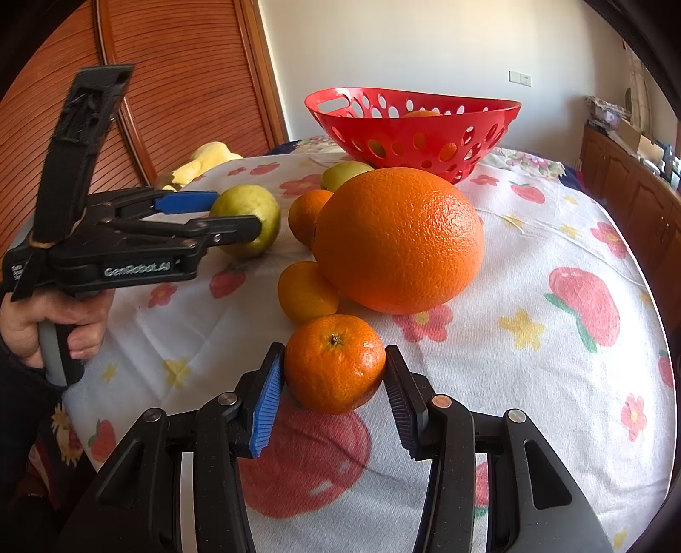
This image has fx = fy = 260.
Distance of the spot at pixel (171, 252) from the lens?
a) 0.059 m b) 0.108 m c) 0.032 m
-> b
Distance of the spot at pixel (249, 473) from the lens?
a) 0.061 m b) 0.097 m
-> b
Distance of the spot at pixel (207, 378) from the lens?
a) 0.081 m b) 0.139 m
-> b
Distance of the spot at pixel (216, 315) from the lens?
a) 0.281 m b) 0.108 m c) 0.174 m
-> c
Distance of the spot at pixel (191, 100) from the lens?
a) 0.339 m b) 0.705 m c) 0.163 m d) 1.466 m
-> b
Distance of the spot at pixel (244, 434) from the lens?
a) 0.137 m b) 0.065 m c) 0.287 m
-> b
